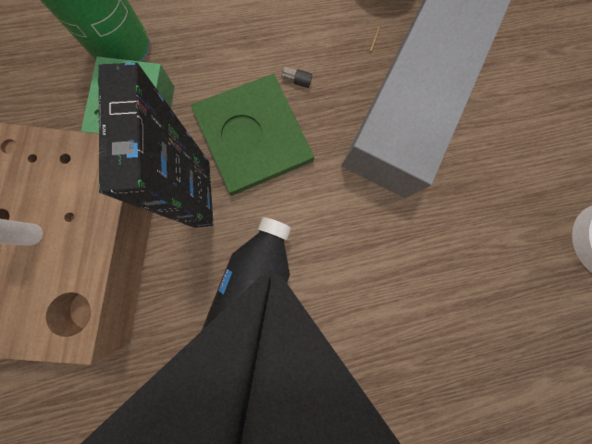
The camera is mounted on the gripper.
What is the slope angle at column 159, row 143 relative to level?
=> Around 90 deg
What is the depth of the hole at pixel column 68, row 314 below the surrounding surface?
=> Around 1.0 inches
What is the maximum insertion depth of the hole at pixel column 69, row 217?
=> Around 0.3 inches
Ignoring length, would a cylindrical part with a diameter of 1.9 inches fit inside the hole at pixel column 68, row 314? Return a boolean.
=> False
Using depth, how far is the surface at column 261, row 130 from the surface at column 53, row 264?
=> Around 8.8 inches
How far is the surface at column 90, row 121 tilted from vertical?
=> Around 90 deg
